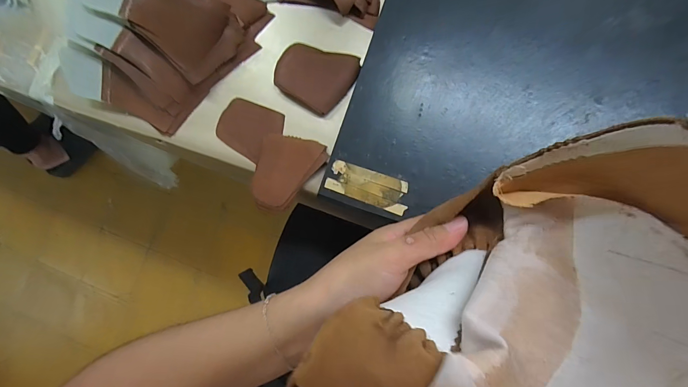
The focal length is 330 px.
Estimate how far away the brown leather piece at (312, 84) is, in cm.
35.8
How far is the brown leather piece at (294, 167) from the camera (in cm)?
34.8
